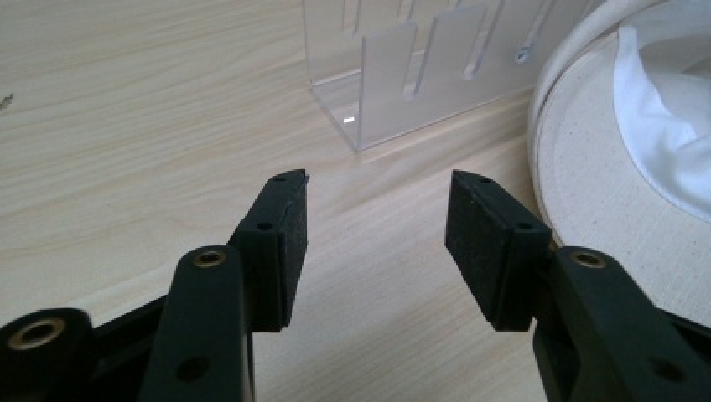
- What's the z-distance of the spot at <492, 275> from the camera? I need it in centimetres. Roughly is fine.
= 8
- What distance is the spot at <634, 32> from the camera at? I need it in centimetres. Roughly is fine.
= 19
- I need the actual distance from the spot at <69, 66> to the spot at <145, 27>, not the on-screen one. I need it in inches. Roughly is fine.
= 2
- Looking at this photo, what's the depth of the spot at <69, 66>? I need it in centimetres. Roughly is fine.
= 23
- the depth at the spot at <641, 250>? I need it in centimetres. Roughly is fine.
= 16
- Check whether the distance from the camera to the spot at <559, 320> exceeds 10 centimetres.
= Nope.
